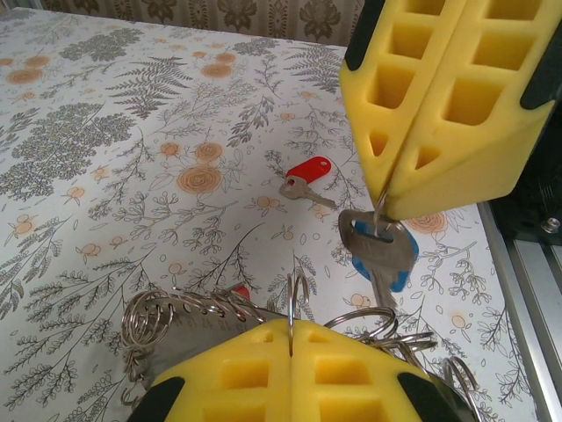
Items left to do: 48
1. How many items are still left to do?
48 items
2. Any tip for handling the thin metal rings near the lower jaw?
Go slowly, they can snag.
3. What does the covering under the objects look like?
It's a white covering printed with grey leafy sprigs and orange flowers.
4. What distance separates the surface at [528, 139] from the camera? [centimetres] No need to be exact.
7 centimeters.
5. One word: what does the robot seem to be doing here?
Sorting
